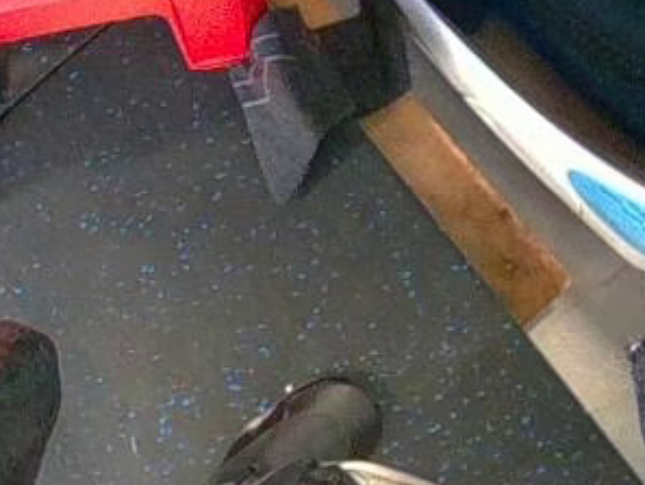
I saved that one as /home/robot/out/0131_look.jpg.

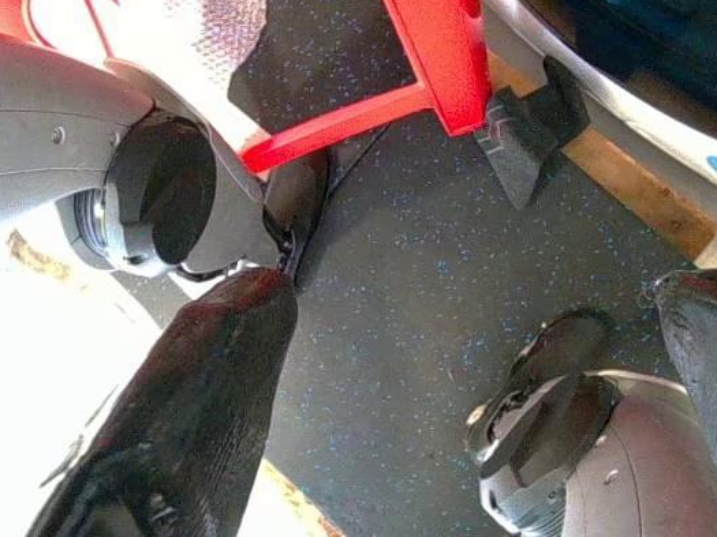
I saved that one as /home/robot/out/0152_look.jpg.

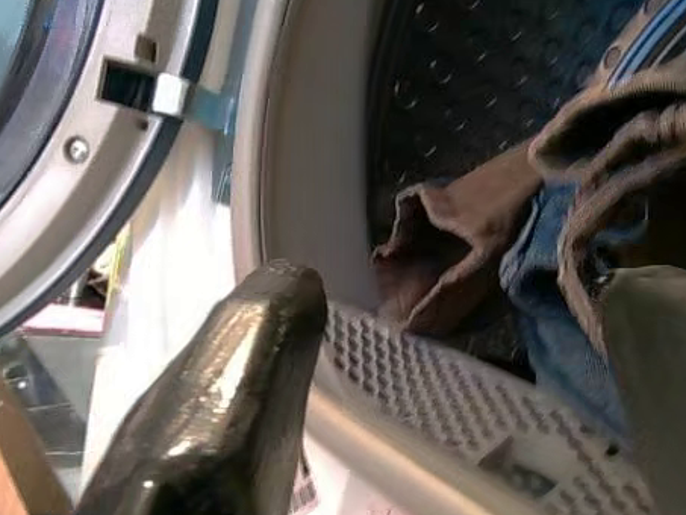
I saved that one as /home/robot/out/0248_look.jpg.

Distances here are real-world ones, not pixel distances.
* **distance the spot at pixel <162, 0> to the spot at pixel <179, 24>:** 12 millimeters
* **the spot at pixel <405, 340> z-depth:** 272 millimeters
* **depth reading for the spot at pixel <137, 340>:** 316 millimeters
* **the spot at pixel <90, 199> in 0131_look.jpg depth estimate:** 592 millimeters
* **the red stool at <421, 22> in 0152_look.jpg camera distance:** 358 millimeters
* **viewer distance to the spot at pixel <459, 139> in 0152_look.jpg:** 585 millimeters
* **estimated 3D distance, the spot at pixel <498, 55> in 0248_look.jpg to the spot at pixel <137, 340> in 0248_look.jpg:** 362 millimeters
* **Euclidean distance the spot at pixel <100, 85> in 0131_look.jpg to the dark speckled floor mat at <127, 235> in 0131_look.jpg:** 104 millimeters
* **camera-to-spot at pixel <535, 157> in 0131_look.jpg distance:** 654 millimeters
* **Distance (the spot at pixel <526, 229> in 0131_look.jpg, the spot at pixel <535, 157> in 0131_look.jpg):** 58 millimeters
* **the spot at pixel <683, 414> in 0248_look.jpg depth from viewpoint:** 73 millimeters
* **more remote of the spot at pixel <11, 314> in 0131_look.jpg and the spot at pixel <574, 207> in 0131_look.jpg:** the spot at pixel <574, 207> in 0131_look.jpg
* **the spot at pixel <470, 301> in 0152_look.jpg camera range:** 598 millimeters
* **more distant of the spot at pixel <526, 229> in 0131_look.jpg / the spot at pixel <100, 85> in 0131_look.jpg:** the spot at pixel <526, 229> in 0131_look.jpg
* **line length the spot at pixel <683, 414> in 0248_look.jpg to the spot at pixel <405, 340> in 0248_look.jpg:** 200 millimeters
